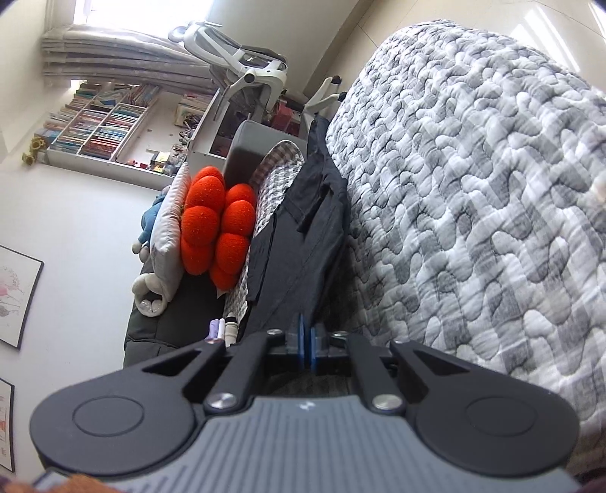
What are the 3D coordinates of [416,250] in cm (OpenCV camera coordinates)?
(8.1, 0.0, 19.3)

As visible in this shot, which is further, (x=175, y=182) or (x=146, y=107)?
(x=146, y=107)

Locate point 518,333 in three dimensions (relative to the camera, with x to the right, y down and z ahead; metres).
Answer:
(0.108, 0.041, 0.107)

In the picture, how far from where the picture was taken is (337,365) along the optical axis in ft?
0.281

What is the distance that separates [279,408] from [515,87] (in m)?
0.225

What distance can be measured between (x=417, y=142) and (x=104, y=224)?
1636mm

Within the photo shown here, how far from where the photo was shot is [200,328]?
101.6cm

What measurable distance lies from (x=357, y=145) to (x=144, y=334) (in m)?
1.104

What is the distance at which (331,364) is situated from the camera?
3.39 inches

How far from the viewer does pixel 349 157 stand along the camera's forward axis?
0.328m

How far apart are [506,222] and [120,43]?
8.367ft

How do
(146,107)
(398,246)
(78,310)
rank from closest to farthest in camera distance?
(398,246) → (78,310) → (146,107)

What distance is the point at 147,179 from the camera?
1507 mm

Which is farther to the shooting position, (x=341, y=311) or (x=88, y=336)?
(x=88, y=336)

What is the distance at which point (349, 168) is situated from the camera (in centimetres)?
32.0

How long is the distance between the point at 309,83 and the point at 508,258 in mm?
2388

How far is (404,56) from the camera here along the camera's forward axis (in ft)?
0.846

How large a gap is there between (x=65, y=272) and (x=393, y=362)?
163.1cm

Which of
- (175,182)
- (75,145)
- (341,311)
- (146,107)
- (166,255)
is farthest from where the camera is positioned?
(146,107)

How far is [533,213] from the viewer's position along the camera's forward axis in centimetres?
11.3

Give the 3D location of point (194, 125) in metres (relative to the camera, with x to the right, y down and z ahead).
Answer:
(-0.846, -0.969, 1.900)

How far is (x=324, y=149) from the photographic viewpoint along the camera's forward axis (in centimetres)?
39.8

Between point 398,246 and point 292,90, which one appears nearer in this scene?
point 398,246
